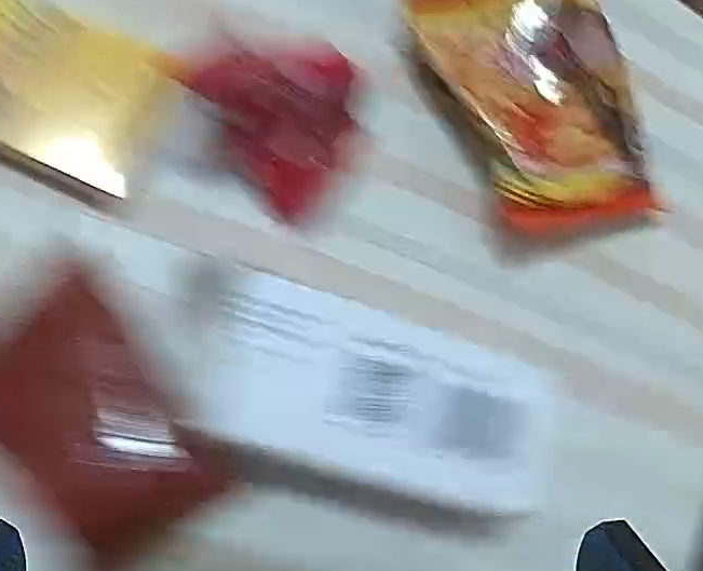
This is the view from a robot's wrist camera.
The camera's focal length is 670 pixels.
(1) Going by depth from the camera, is the point at x=241, y=291 the nearer one relative to the point at x=170, y=203?
Solution: yes
(2) Going by depth from the camera, is the point at x=308, y=400 the nearer one relative to the point at x=103, y=196?
Solution: yes
(3) Going by depth from the camera, is the point at x=662, y=325 the nearer one relative to the point at x=61, y=190?
Solution: no
(4) What's the distance to the point at x=299, y=123 from the camera position?
Solution: 201 mm
(5) Find the distance between the point at x=308, y=400 and the point at x=241, y=291.
Solution: 33 mm
(6) How far is the point at x=61, y=190 away from the point at x=170, y=203?
Solution: 36 mm
